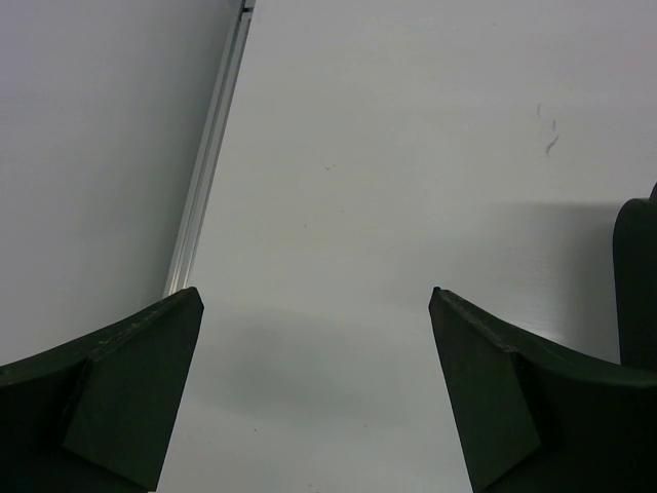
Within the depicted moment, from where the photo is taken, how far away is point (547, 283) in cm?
34.5

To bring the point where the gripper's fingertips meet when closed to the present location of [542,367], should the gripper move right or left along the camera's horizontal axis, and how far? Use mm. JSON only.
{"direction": "right", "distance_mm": 46}

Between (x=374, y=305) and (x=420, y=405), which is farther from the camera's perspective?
(x=374, y=305)

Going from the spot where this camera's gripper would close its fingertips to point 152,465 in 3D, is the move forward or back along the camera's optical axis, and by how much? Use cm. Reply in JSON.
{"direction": "back", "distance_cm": 4.0}

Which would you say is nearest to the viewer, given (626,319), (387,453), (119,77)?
(626,319)

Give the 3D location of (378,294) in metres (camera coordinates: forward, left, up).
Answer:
(0.381, -0.043, -0.045)

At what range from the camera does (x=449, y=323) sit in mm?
129

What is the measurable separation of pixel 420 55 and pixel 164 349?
0.420 meters

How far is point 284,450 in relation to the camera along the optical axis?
369 millimetres

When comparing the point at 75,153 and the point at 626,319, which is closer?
the point at 626,319

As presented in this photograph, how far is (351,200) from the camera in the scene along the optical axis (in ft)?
1.351

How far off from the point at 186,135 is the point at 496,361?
0.539 meters

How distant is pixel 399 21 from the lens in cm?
45.1

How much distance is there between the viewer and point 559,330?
33.4 centimetres

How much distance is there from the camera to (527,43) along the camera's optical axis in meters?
0.404

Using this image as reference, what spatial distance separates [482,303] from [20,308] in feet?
1.367

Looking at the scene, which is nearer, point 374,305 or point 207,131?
point 374,305

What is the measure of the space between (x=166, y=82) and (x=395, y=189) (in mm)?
326

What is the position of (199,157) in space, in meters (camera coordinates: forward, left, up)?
(0.529, 0.175, 0.118)

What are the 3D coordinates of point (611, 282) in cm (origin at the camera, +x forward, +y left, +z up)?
(33.3, -23.3, -3.0)

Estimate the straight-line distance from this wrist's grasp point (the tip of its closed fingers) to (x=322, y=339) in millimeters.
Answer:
245

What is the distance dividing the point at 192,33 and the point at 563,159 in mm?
484

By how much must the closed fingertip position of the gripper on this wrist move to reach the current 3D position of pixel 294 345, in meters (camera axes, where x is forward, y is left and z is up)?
(0.241, 0.030, -0.077)

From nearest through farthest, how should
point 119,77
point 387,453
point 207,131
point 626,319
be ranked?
point 626,319
point 387,453
point 119,77
point 207,131

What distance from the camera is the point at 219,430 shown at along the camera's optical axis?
0.389 metres

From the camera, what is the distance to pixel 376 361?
367 millimetres

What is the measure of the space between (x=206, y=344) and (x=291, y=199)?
0.174 metres
